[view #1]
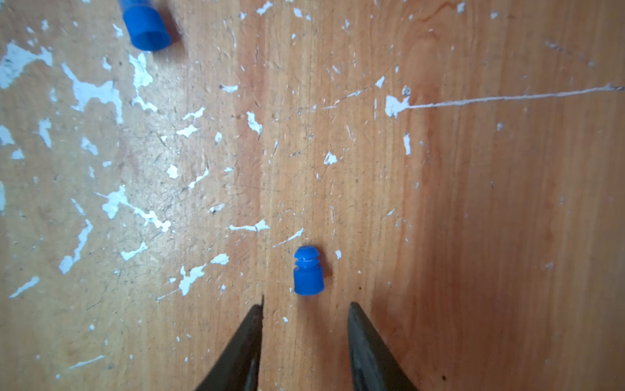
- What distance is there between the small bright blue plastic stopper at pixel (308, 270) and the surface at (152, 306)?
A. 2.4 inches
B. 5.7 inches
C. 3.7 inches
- C. 3.7 inches
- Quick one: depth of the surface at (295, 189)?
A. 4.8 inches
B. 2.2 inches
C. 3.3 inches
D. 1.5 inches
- A. 4.8 inches
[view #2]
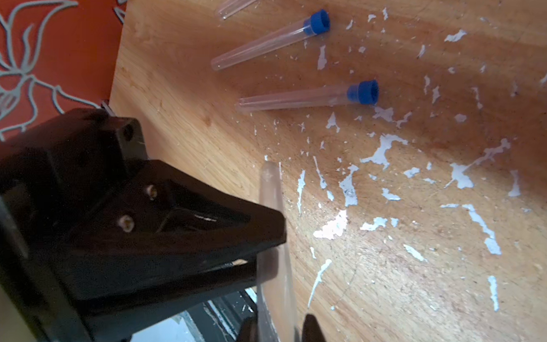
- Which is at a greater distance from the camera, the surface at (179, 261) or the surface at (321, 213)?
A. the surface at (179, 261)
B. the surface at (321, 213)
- B. the surface at (321, 213)
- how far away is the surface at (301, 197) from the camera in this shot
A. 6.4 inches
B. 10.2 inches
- B. 10.2 inches
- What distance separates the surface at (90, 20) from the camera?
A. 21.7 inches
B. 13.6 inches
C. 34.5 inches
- A. 21.7 inches
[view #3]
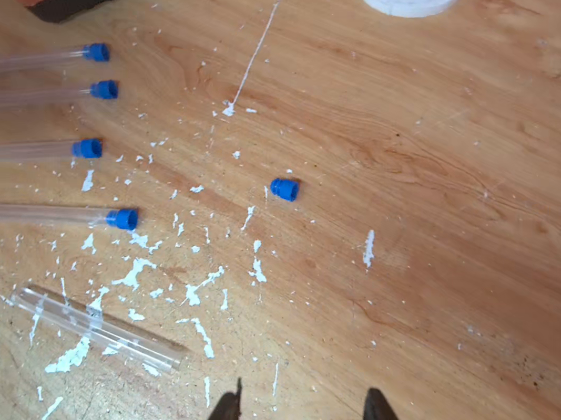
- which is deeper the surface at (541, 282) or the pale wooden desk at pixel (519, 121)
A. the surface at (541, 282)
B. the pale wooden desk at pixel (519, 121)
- B. the pale wooden desk at pixel (519, 121)
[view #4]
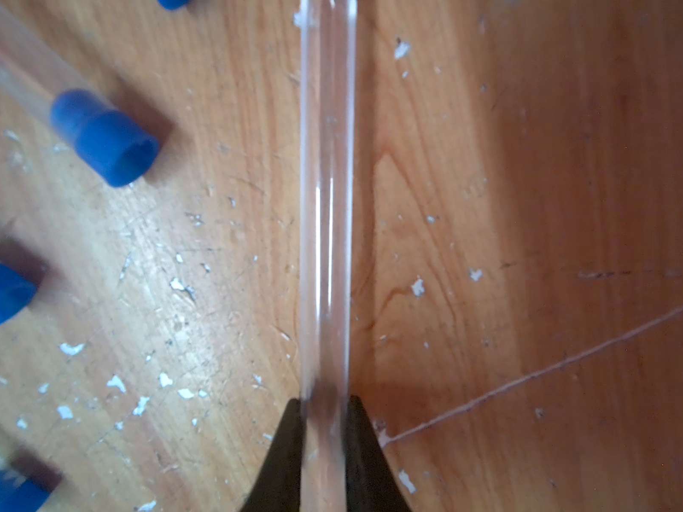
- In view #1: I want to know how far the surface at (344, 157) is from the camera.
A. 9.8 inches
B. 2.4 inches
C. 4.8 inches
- C. 4.8 inches
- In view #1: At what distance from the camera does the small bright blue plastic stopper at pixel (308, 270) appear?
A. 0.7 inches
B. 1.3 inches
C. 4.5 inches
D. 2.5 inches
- C. 4.5 inches
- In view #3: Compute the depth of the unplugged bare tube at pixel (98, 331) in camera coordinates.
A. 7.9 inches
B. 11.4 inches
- B. 11.4 inches
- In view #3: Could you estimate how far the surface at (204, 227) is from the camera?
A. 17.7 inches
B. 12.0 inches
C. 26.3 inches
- B. 12.0 inches
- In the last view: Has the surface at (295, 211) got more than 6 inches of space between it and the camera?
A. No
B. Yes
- A. No
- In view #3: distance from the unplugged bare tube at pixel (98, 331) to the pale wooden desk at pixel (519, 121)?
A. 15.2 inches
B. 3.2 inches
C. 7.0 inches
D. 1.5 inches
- A. 15.2 inches
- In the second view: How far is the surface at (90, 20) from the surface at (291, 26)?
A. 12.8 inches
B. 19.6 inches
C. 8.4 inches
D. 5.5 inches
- B. 19.6 inches
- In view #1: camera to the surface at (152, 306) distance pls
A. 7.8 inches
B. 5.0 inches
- B. 5.0 inches
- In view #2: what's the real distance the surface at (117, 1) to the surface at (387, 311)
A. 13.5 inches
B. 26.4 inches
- B. 26.4 inches
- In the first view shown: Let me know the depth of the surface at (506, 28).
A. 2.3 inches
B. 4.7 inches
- B. 4.7 inches
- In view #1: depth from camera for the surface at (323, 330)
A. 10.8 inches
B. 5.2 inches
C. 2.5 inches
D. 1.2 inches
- B. 5.2 inches
